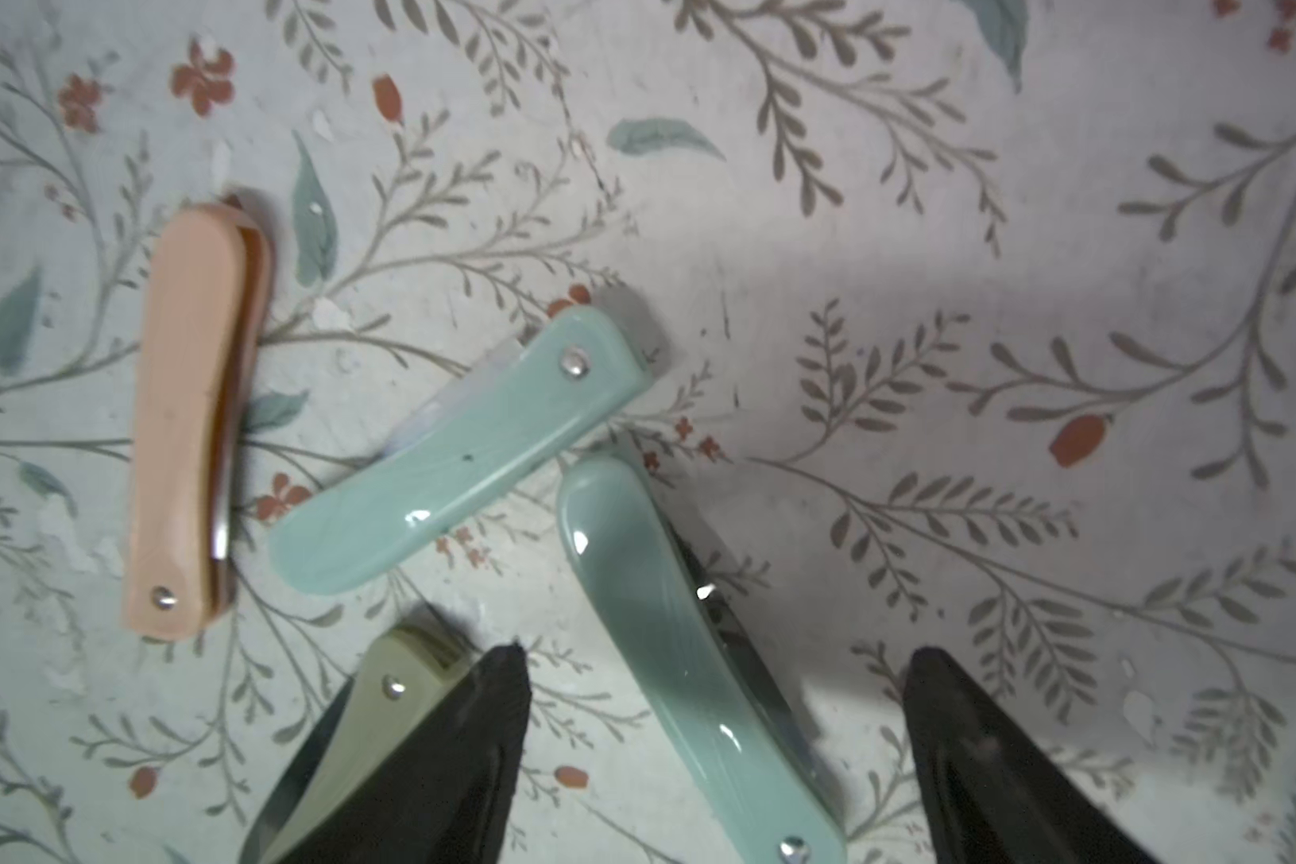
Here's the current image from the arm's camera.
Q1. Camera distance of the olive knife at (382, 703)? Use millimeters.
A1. Looking through the camera, the olive knife at (382, 703) is about 123 millimeters away.

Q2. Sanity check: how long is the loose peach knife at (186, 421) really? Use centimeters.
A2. A ruler laid along the loose peach knife at (186, 421) would read about 10.2 centimeters.

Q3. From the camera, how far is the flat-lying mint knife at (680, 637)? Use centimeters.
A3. The flat-lying mint knife at (680, 637) is at a depth of 10.9 centimeters.

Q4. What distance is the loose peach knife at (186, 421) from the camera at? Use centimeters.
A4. From the viewpoint of this photo, the loose peach knife at (186, 421) is 12.4 centimeters away.

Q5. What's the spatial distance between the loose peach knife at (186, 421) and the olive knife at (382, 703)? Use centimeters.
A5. The estimated distance from the olive knife at (382, 703) to the loose peach knife at (186, 421) is 7.6 centimeters.

